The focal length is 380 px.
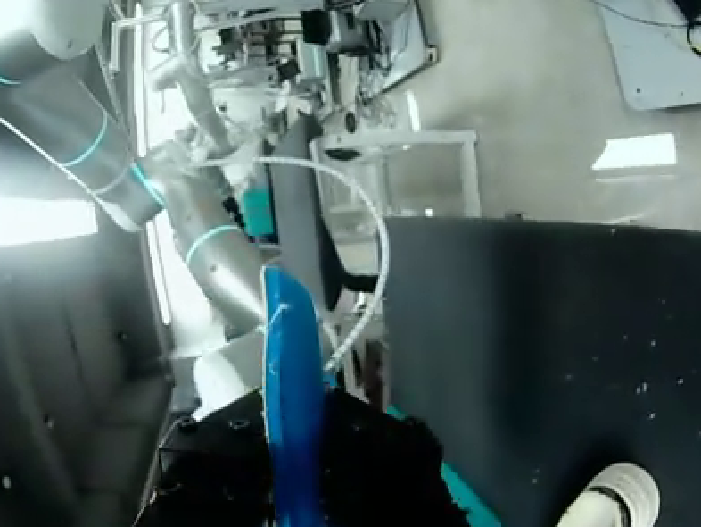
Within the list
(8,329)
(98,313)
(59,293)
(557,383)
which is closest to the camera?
(557,383)

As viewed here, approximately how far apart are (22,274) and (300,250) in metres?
2.848

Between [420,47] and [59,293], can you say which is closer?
[420,47]

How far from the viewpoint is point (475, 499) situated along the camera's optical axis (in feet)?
1.475

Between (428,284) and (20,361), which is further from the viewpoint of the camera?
(20,361)

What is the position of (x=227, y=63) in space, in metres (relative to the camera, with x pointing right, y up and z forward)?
(-1.165, 1.988, 3.213)

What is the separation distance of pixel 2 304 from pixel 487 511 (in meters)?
3.519

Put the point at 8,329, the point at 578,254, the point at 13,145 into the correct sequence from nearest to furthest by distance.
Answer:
the point at 578,254
the point at 13,145
the point at 8,329

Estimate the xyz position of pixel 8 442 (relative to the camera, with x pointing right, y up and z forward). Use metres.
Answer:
(-2.723, -1.538, 1.853)

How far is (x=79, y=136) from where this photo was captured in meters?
0.332

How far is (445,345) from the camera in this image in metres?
0.525

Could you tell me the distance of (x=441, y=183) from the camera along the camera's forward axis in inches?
69.47

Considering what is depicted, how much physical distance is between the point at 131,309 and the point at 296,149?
417.9 cm

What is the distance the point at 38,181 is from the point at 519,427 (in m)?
3.601

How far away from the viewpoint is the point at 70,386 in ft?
9.871

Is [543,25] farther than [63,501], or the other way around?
[63,501]

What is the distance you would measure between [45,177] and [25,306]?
1.206m

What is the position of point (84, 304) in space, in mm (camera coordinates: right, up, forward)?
(-3017, -502, 3528)

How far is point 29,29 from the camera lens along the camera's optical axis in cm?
16.8

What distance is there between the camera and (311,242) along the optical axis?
4.544 feet

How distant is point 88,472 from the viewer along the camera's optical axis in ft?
9.389

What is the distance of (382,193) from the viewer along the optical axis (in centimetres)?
244.3

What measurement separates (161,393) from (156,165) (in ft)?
16.746
